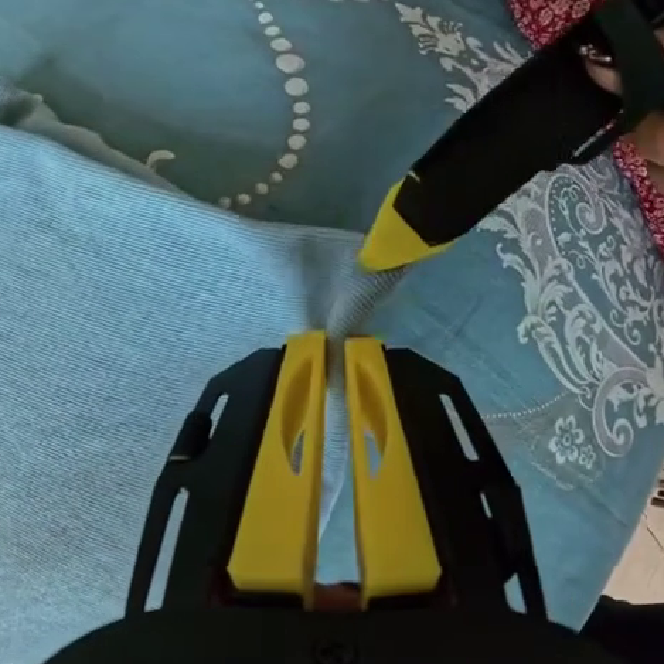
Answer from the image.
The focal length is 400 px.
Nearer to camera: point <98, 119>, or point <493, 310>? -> Point <98, 119>
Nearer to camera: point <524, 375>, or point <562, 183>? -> Point <524, 375>
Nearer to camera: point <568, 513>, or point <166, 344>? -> Point <166, 344>
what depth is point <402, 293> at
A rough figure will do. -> Approx. 40 centimeters
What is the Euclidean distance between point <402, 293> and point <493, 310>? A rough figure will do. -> Approx. 12 centimeters
